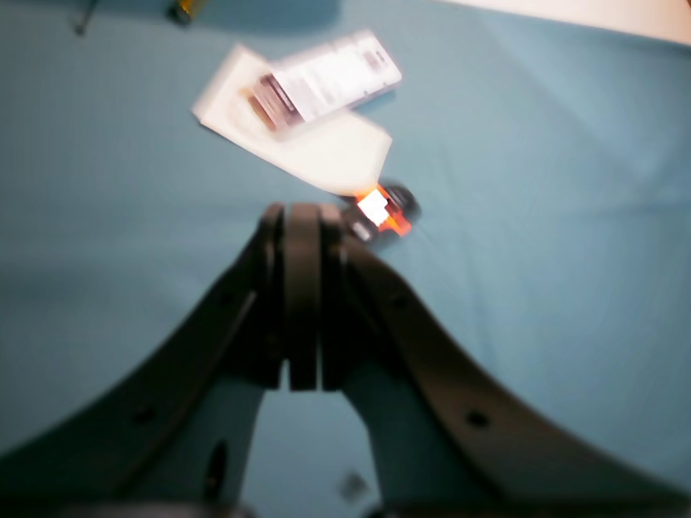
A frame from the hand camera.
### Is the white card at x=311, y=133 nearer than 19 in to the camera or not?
Yep.

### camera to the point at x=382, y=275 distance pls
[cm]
9.0 cm.

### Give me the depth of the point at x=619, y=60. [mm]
546 mm.

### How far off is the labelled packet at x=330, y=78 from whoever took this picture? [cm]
33.1 cm.

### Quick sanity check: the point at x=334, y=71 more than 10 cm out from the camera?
Yep.

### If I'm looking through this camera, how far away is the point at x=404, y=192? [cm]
32.8 cm.

